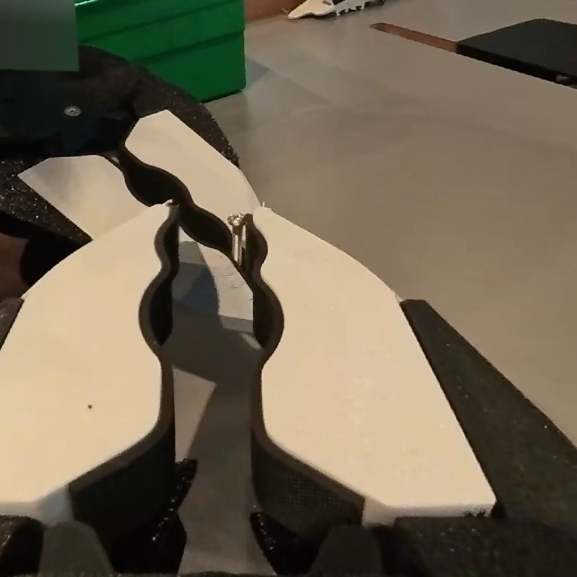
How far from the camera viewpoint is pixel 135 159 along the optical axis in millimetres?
174

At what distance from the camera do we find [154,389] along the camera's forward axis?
0.076m

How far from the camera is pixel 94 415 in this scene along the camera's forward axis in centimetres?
7.1

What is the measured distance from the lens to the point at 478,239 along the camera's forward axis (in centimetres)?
27.6

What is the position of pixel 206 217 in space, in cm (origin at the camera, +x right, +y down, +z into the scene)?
(-2.7, -2.3, 16.4)

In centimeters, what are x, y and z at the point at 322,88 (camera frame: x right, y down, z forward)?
(2.6, -17.5, 45.8)

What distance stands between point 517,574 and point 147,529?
0.136 metres

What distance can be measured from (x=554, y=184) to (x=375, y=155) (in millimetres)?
101

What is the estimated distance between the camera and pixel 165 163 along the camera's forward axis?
0.577 ft

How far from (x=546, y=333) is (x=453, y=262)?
5.3 centimetres

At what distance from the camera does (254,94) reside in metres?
0.463

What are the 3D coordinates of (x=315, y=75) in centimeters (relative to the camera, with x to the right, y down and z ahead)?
(2.1, -19.9, 48.7)

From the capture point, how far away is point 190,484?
0.182 metres

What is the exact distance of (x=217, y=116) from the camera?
431 millimetres

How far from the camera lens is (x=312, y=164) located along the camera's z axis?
0.351 m
